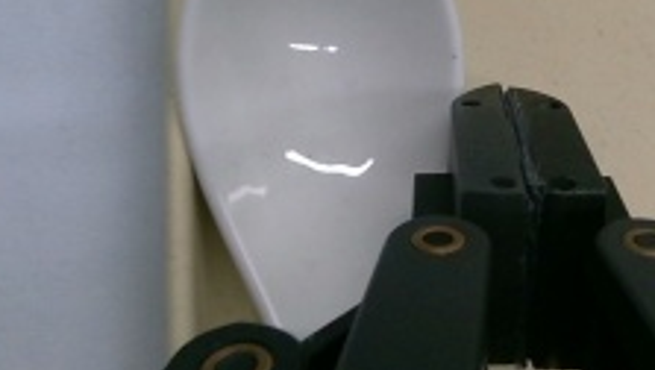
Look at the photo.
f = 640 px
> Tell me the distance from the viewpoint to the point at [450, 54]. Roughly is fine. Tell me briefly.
Roughly 0.09 meters from the viewpoint.
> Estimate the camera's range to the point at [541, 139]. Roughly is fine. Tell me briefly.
The depth is 0.08 meters.
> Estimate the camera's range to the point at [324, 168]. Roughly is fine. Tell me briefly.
I'd estimate 0.09 meters.
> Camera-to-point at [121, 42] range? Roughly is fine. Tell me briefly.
Maybe 0.11 meters.
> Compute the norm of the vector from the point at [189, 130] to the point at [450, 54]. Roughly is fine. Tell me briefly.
The distance is about 0.04 meters.
